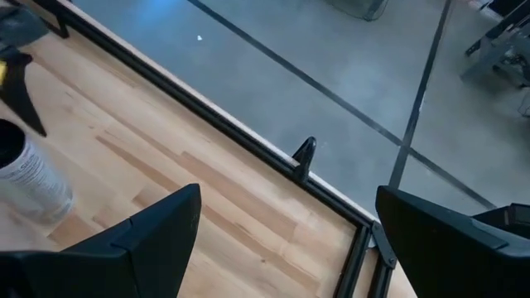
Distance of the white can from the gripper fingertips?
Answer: Approx. 29.7cm
